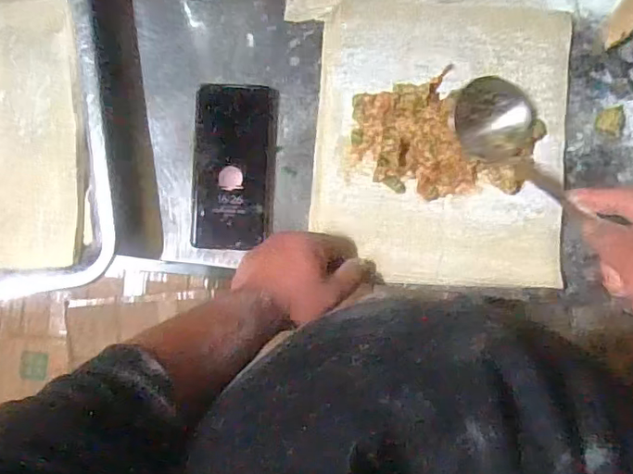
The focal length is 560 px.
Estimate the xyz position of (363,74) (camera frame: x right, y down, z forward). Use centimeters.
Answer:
(4.6, -16.1, 56.1)

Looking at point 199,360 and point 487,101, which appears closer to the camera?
point 199,360

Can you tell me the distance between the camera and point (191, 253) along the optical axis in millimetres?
548

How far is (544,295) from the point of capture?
55.8 centimetres

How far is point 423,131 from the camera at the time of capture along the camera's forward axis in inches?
21.61

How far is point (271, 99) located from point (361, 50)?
0.102m

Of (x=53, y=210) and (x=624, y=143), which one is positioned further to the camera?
(x=624, y=143)

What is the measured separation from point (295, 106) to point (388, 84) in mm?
95

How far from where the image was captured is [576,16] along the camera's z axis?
587 millimetres

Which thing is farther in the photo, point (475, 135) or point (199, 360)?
point (475, 135)

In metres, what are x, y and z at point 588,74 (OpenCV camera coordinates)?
(0.275, -0.164, 0.585)

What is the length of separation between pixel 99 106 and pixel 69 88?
0.046 m

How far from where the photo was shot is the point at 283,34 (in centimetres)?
57.3

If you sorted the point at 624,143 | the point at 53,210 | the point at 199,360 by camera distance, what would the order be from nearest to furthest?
the point at 199,360
the point at 53,210
the point at 624,143

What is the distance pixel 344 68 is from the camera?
1.845ft

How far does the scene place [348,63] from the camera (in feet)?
1.846

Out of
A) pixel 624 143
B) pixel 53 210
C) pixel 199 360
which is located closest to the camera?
pixel 199 360

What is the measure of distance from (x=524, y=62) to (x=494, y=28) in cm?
4.6

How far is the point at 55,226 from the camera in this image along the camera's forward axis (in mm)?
516

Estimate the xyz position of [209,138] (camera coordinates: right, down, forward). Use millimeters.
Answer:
(-107, -98, 554)

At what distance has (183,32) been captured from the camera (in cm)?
56.2

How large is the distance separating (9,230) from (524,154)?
0.499 metres

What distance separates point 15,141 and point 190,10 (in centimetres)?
21.5
